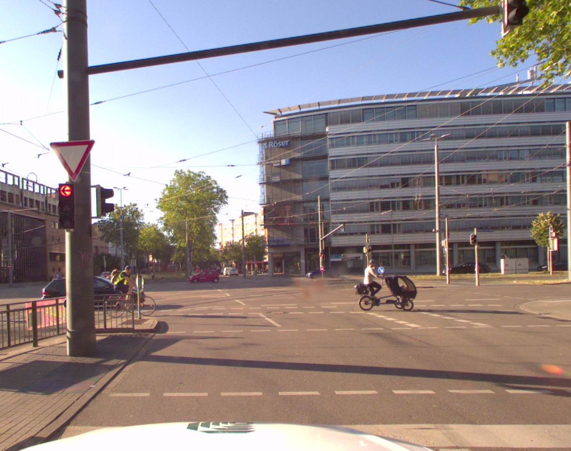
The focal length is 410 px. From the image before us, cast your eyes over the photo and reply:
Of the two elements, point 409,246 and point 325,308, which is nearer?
point 325,308

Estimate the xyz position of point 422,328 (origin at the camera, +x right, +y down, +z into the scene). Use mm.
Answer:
(3254, 2528, 10548)

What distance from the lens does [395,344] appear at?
27.4 ft

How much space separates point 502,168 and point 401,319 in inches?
2347

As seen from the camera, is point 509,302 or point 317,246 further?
point 317,246

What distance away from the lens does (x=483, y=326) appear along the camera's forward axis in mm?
10973

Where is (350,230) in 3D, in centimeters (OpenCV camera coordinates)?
(878, 84, 6238)

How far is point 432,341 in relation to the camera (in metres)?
8.73

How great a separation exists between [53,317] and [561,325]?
1232 centimetres

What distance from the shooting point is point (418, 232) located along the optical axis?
62627 mm

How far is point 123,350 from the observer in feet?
23.8

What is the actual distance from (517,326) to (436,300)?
7.71 metres

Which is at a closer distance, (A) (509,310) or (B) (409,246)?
(A) (509,310)

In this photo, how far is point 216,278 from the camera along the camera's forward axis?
154 feet

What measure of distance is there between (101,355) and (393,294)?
1059cm

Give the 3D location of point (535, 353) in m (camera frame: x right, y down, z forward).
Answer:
(4.20, 2.22, 7.72)

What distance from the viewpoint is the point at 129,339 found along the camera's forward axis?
27.5ft

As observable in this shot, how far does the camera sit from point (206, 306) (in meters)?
16.9

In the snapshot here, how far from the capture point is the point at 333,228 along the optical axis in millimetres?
62585

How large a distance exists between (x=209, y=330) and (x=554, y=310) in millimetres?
11571

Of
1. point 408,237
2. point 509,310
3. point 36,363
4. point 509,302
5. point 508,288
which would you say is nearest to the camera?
point 36,363

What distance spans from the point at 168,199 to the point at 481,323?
63.6 metres

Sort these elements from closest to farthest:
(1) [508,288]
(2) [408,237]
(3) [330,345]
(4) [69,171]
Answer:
1. (4) [69,171]
2. (3) [330,345]
3. (1) [508,288]
4. (2) [408,237]
